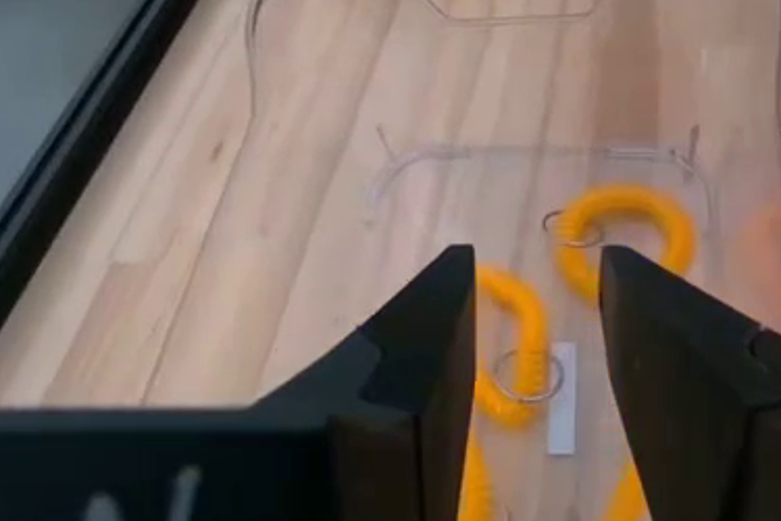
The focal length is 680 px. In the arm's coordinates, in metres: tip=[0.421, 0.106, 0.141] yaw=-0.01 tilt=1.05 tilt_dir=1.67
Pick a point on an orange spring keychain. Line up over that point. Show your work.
Orange spring keychain: pixel (611, 199)
Spot straight below the gripper: (597, 502)
Gap right in the image ~ 0.019 m
Gap up in the image ~ 0.111 m
Image right, in the arm's axes = (cos(yaw), sin(yaw)) = (cos(-0.01), sin(-0.01)) = (1.000, -0.010)
Image up, in the arm's axes = (-sin(yaw), cos(yaw)) = (0.010, 1.000)
Move = gap right * image right + gap up * image up = 0.019 * (1.000, -0.010) + 0.111 * (0.010, 1.000) = (0.020, 0.111) m
Goal = tip + move = (0.421, 0.106) + (0.020, 0.111) = (0.441, 0.217) m
Distance to move = sqrt(0.020**2 + 0.111**2) = 0.113 m
Already lined up (within 0.02 m)? 0.113 >= 0.02, so no
